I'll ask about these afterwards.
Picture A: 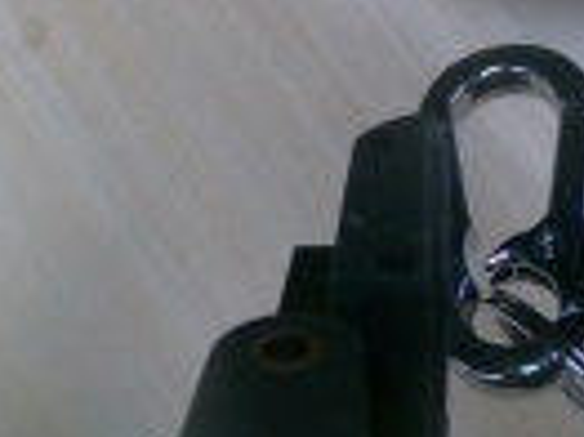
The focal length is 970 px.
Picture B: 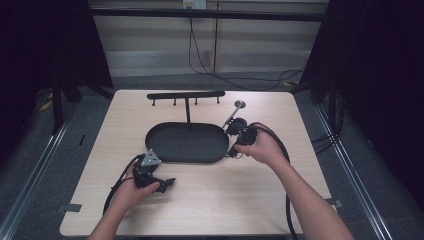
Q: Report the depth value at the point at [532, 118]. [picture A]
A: 18 centimetres
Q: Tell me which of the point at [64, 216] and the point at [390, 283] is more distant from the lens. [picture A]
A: The point at [64, 216]
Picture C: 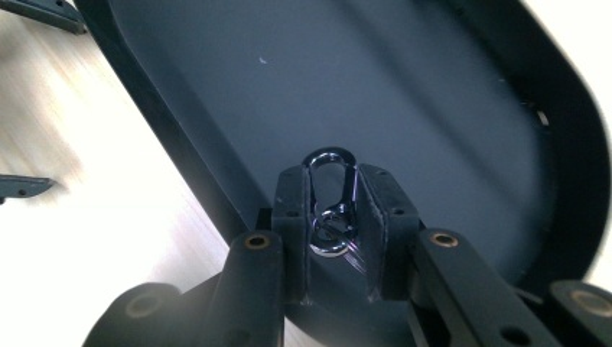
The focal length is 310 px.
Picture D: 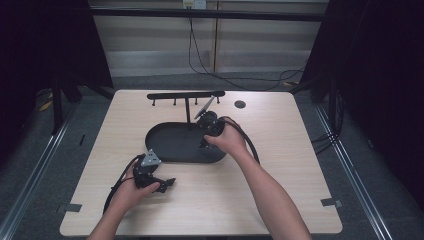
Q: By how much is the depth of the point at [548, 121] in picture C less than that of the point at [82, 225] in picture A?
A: 6 centimetres
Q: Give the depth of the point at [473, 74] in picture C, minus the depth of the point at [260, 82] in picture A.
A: -4 centimetres
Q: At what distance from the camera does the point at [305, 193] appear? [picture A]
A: 19 centimetres
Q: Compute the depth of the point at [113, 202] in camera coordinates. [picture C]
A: 17 centimetres
